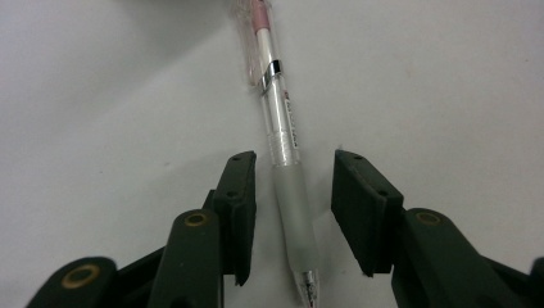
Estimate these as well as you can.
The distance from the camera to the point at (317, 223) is 113 mm.
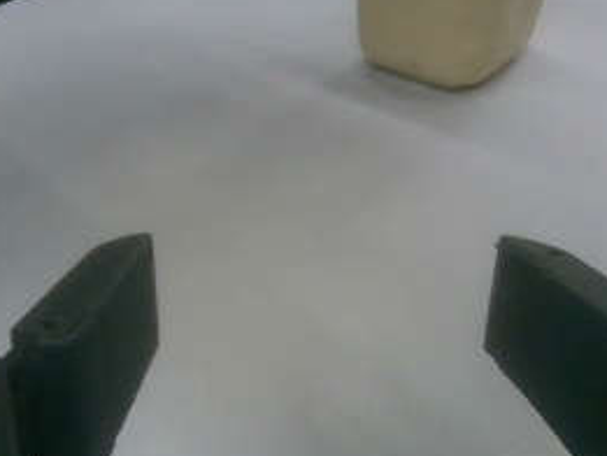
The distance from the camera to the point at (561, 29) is 325 mm.
